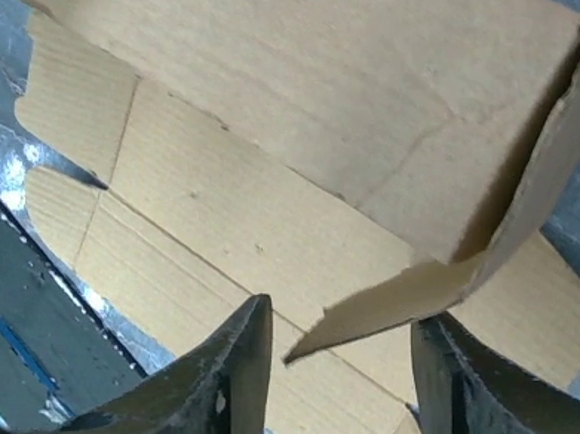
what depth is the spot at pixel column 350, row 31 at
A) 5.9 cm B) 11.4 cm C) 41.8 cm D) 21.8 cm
B) 11.4 cm
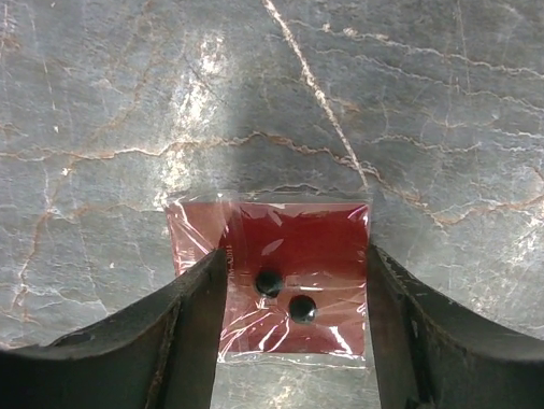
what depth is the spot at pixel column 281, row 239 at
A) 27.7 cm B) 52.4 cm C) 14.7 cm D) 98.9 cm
C) 14.7 cm
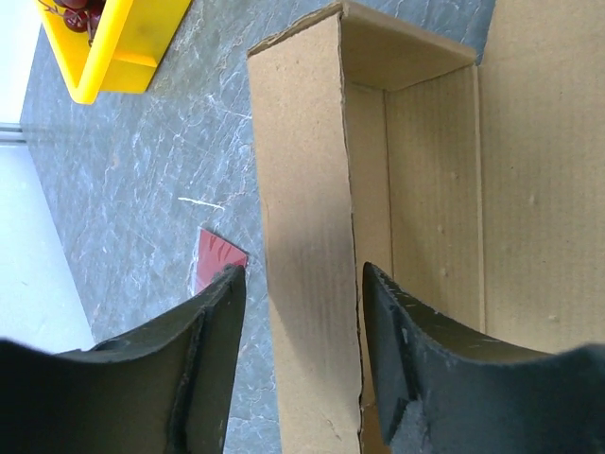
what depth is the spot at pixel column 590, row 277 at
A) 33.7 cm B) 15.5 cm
B) 15.5 cm
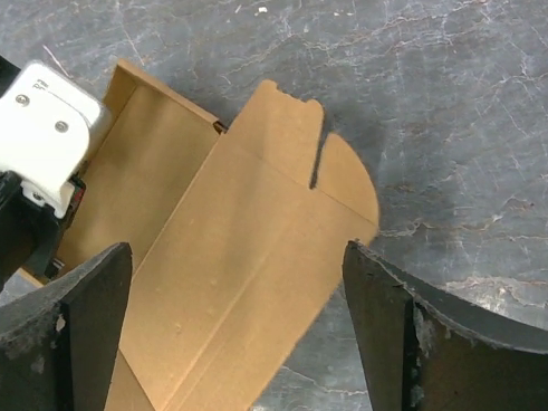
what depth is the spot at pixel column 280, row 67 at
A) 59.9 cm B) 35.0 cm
B) 35.0 cm
